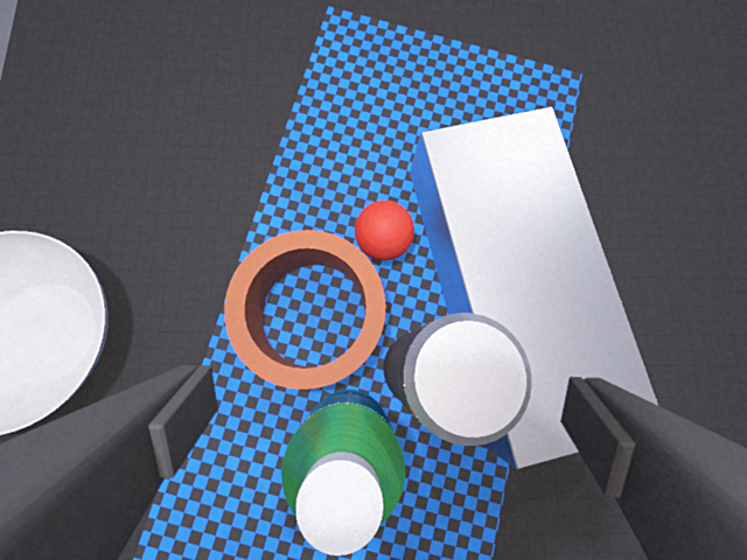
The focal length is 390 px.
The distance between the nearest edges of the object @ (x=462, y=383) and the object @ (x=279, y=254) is 1.1 cm.
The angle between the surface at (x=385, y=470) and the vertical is 28 deg.
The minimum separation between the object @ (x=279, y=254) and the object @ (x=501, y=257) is 4.9 cm.
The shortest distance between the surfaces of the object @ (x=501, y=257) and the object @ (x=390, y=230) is 1.3 cm.
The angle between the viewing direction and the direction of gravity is 11 deg.
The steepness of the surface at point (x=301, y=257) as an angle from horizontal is 90 deg.
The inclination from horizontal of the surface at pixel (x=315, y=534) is 0 deg.
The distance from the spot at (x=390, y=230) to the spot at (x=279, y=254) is 7.5 cm.
